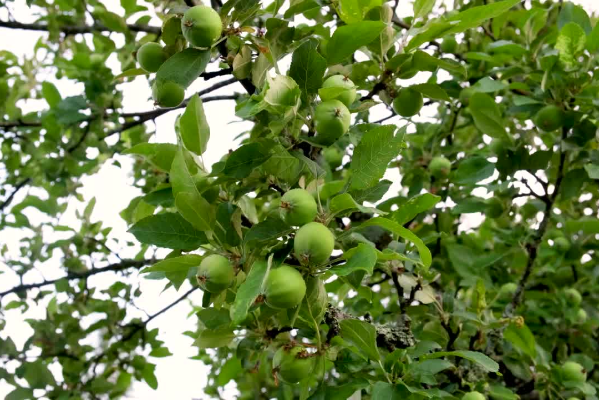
How wide is the green leaf at (167, 232), for grasping purposes, in cm? Answer in JSON.
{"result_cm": 2.8}
How far does the green leaf at (167, 232) lie from the point of view of this shot, in cm? Answer in JSON.
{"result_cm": 72.1}
Does the young fruit at (284, 288) measure less than 2 centimeters from side to side? Answer in JSON.
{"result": false}
Find the real distance, not the image one, between the green leaf at (167, 232) and the young fruit at (284, 288). Give it in cm. Answer in JSON.
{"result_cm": 12.4}
